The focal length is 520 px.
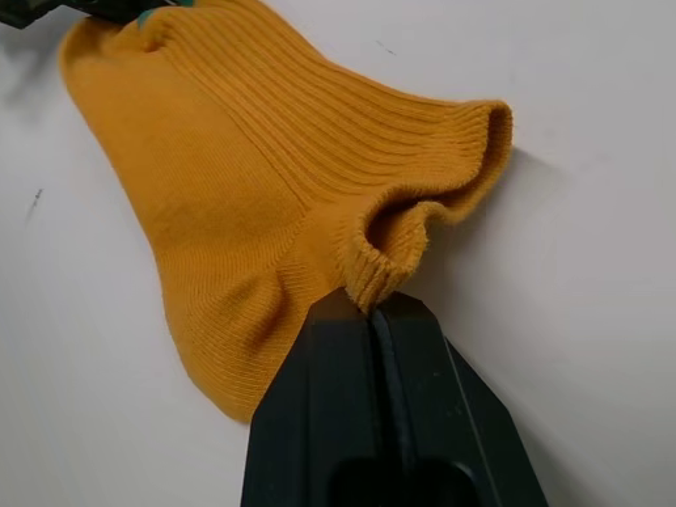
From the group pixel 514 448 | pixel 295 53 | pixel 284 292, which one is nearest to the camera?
pixel 514 448

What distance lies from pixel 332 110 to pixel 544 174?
58 millimetres

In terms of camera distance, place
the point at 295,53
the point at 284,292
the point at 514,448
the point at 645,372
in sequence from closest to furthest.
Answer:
the point at 514,448
the point at 645,372
the point at 284,292
the point at 295,53

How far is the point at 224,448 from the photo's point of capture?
0.103m

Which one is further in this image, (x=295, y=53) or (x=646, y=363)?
(x=295, y=53)

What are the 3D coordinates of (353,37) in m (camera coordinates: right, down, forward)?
(0.005, -0.067, 0.159)

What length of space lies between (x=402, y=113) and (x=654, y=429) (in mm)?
84

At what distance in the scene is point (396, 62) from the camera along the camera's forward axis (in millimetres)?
145

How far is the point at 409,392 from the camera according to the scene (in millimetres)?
65

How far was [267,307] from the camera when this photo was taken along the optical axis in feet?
0.351

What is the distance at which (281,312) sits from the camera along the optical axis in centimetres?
10.9

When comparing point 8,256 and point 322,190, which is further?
point 8,256

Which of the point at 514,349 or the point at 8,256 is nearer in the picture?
the point at 514,349

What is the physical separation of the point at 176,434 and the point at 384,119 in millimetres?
88

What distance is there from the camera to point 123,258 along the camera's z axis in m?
0.141

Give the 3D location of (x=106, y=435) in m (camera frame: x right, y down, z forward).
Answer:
(-0.052, 0.041, 0.114)

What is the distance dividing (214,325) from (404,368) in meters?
0.055

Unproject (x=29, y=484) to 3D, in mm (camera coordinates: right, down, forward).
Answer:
(-71, 53, 115)

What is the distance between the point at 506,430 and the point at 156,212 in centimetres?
10.6

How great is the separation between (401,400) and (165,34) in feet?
0.569

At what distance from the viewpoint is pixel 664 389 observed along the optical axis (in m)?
0.089

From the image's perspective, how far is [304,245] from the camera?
11.6 centimetres

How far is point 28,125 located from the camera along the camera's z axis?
200mm
